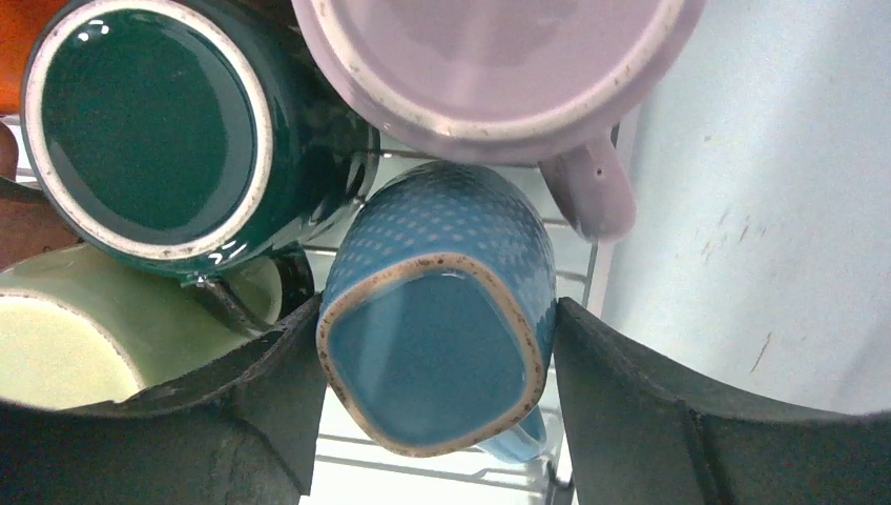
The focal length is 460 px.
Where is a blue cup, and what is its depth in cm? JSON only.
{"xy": [437, 316], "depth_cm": 10.2}
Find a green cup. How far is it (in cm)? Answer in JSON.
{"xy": [106, 330], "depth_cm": 13.1}
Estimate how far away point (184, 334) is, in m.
0.148
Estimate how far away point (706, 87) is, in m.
0.222
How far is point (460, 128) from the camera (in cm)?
11.3
